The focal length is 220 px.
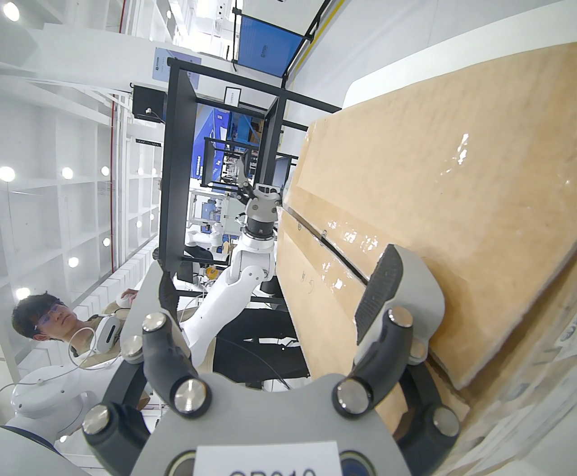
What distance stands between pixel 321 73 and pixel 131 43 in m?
3.118

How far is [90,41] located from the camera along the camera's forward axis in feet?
9.554

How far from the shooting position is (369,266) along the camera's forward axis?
0.131 metres

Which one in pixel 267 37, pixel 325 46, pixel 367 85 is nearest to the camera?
pixel 367 85

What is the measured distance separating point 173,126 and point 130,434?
81.7cm

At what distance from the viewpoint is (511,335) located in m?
0.063

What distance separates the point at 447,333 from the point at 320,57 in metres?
3.247

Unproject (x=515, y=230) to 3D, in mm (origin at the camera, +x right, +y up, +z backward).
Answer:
(72, 2, -62)

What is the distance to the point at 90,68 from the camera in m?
3.061

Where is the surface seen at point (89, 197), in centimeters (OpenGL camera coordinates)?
(-412.7, 86.6, -444.4)

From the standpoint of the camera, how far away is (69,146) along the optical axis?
12.315 feet

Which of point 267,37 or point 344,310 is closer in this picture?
point 344,310

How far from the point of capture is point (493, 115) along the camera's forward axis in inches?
2.83

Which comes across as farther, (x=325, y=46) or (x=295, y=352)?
(x=325, y=46)

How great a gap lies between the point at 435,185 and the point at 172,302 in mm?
124

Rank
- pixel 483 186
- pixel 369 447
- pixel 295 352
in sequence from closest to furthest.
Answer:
pixel 369 447, pixel 483 186, pixel 295 352

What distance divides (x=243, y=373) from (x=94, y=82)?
186.28 inches

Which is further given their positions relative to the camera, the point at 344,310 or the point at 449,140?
the point at 344,310

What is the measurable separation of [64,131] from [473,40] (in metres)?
5.586

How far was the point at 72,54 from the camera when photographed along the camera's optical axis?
2.904 m

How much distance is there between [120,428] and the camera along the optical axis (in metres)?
0.057

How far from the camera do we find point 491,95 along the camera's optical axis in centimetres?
7.3

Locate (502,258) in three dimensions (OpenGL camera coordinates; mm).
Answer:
(69, -6, -64)
